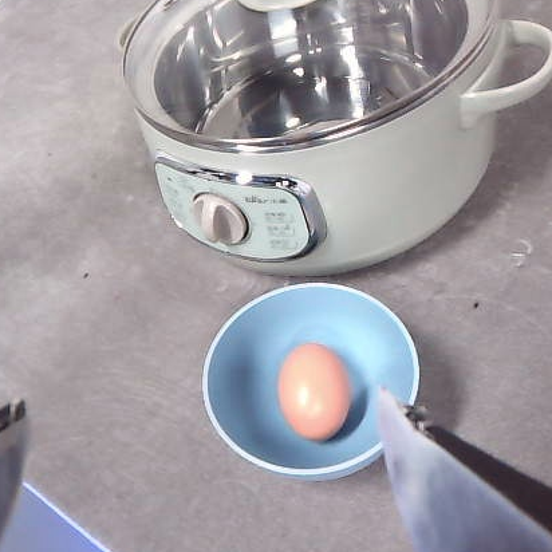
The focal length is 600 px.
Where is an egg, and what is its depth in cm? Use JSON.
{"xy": [315, 391], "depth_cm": 34.9}
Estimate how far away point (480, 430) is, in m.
0.350
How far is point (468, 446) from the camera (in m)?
0.110
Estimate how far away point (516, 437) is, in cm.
34.2
